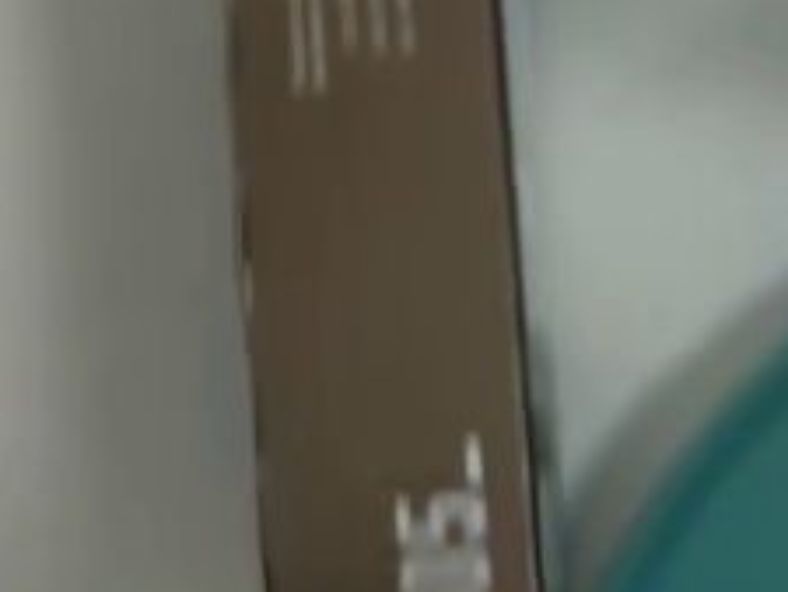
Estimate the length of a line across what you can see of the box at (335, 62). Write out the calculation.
True size ≈ 3.3 cm
Edges: (230, 70), (506, 50)
Size in the image = √((506 - 230)² + (70 - 50)²) = 277 px
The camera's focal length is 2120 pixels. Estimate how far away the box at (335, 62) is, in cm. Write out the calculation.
Depth = focal length · true size / size in the image = 2120 · 3.3 / 277 = 25.3 cm
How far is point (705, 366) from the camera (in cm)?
30.5
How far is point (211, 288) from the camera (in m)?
0.311
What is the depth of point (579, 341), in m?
0.308
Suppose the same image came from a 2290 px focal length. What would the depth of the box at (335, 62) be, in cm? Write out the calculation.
Depth = focal length · true size / size in the image = 2290 · 3.3 / 277 = 27.3 cm
